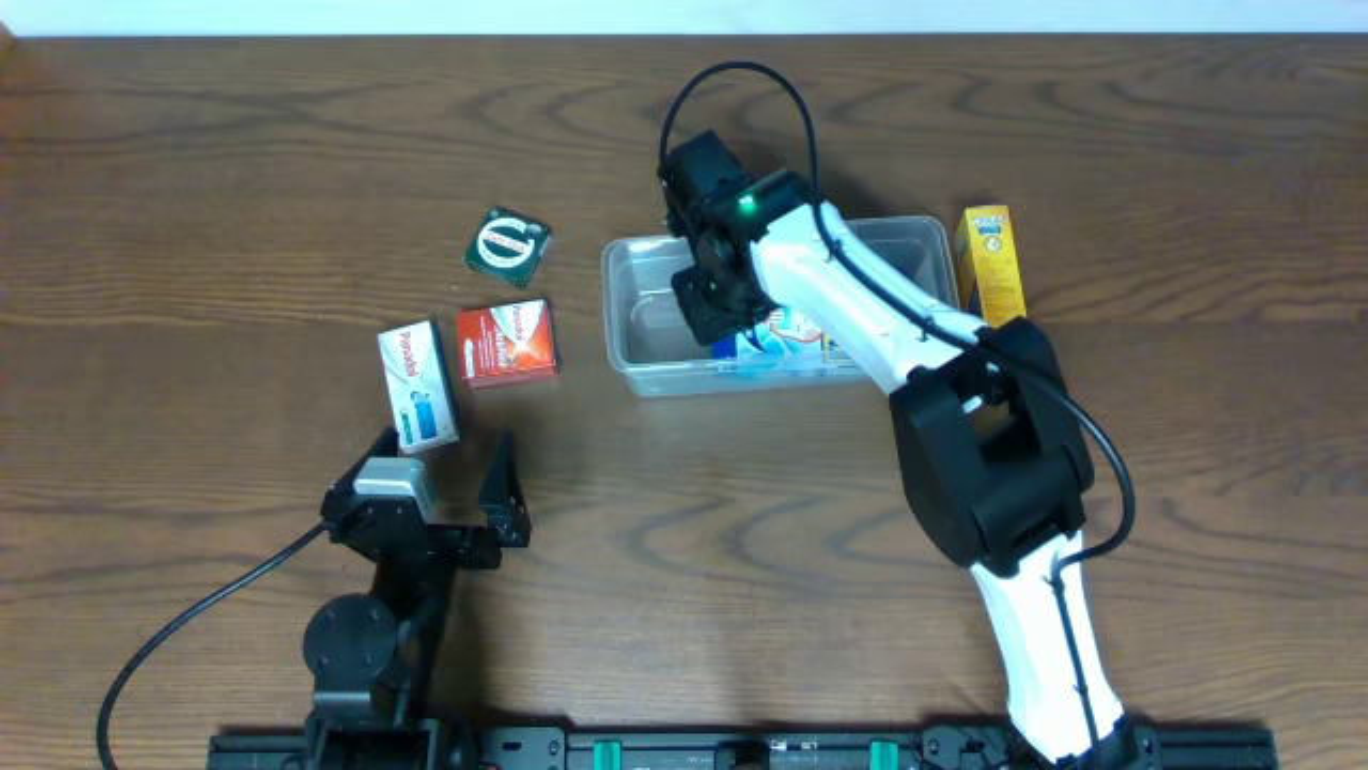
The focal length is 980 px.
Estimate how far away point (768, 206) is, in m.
0.68
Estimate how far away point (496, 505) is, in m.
0.69
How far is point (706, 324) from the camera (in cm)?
85.4
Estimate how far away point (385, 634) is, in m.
0.59
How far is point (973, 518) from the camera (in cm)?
54.5
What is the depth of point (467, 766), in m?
0.73
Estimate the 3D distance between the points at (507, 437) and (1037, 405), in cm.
38.6
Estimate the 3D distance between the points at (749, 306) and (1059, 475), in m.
0.33
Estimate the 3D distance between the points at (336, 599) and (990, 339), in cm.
42.1
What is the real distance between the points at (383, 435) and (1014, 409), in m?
0.46
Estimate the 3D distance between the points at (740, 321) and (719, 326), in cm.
1.9
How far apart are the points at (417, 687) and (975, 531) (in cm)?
38.2
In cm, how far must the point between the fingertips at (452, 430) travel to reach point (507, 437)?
5.0
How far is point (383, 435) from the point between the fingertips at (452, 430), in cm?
5.1
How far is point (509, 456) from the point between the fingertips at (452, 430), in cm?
5.6
